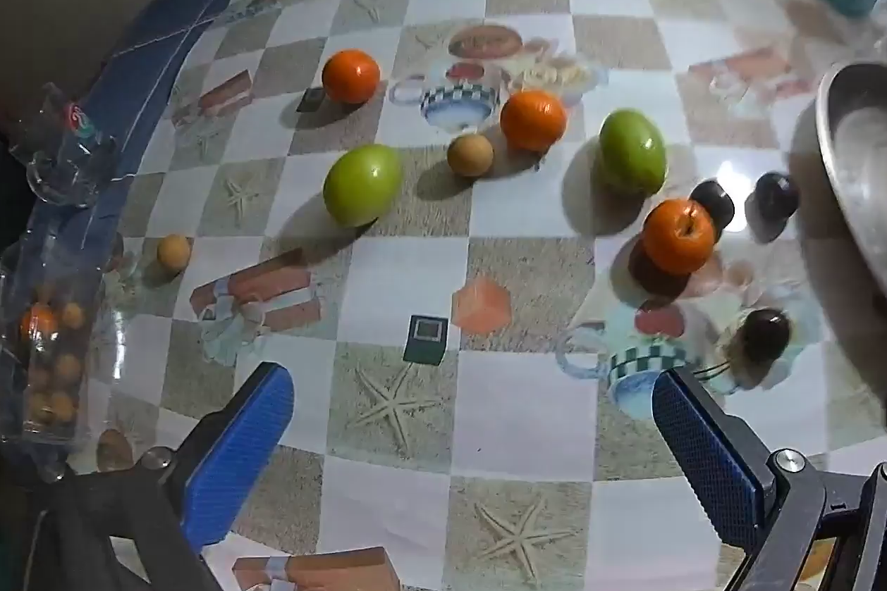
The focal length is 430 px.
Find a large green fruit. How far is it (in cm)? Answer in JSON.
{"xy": [362, 184], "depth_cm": 21.6}
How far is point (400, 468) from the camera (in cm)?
18.5
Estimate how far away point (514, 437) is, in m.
0.18
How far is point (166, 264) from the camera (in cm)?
24.0
